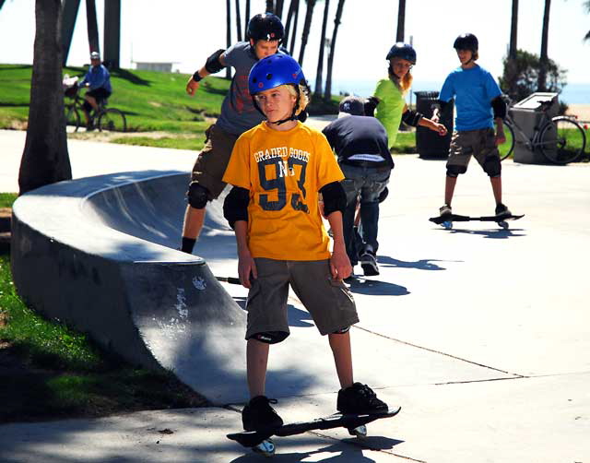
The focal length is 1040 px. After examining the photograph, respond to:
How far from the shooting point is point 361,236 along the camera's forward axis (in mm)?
9234

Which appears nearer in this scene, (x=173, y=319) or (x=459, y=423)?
(x=459, y=423)

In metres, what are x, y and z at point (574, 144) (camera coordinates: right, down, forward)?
(5.50, -1.71, 20.48)

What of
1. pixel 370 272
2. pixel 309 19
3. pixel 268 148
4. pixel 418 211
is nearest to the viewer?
pixel 268 148

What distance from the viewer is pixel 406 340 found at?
6.47 metres

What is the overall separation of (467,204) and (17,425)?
9178 millimetres

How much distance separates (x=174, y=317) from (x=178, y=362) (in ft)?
1.14

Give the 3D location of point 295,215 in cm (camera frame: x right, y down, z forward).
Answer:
(0, -7, 452)

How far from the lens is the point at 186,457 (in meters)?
4.33

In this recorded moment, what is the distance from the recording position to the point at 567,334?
261 inches

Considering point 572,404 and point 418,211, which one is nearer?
point 572,404

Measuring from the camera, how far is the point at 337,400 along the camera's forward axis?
471 centimetres

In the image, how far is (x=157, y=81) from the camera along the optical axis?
161 ft

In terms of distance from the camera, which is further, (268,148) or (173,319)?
(173,319)

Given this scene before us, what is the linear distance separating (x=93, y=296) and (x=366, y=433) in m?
2.05

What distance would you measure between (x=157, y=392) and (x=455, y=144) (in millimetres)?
7003

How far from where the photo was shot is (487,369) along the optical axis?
5812mm

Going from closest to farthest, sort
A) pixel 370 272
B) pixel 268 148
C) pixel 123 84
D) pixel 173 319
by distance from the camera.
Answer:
1. pixel 268 148
2. pixel 173 319
3. pixel 370 272
4. pixel 123 84

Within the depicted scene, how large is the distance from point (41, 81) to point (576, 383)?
759 centimetres

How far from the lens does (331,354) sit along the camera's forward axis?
6.05 metres

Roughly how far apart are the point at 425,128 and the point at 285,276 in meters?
15.4

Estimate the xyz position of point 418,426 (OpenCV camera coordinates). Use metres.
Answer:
(0.57, 0.90, 4.83)

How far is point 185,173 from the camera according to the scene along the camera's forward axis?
38.2 feet
